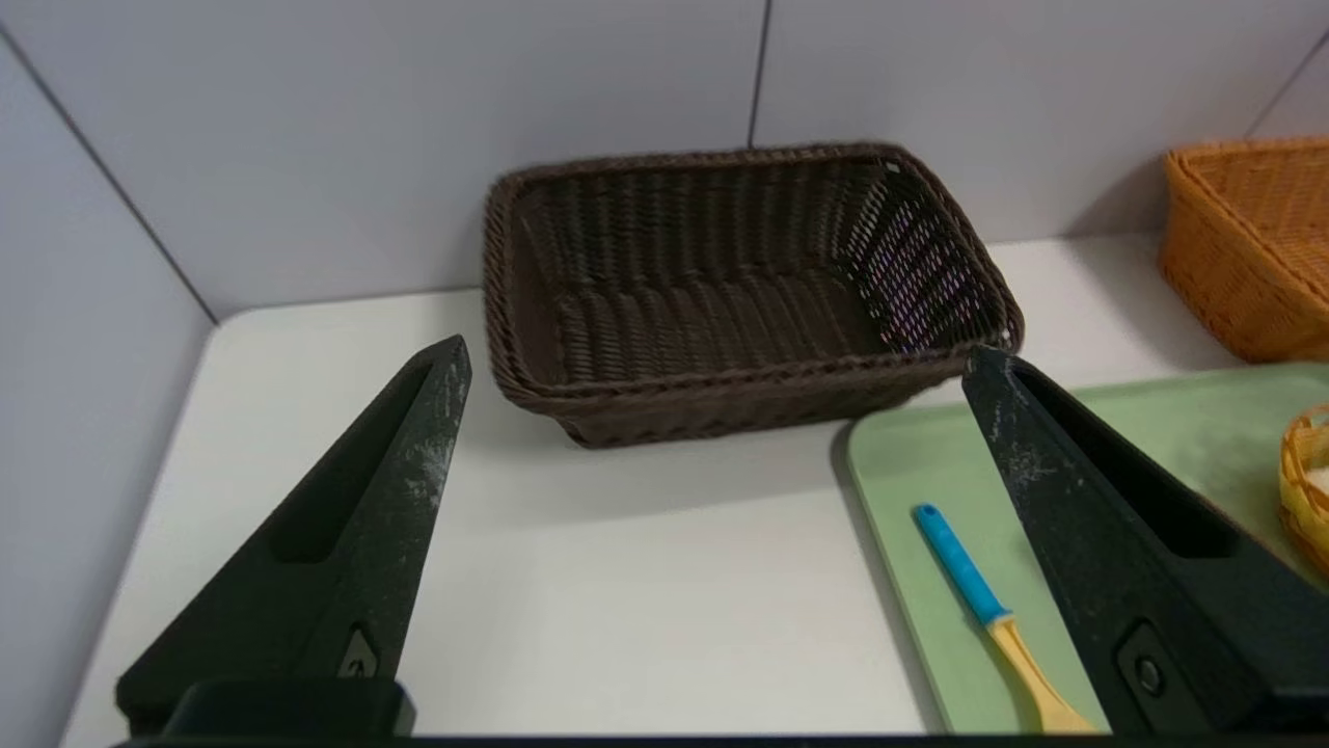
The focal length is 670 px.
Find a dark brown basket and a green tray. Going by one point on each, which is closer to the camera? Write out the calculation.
Dark brown basket: pixel (744, 289), depth ≈ 52.0 cm
Green tray: pixel (1207, 422), depth ≈ 45.6 cm
Comparison: 45.6 < 52.0
Closer: green tray
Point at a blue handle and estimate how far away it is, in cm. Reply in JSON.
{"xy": [943, 541], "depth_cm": 38.8}
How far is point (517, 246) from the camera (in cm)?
42.4
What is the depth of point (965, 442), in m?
0.44
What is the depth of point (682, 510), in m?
0.41
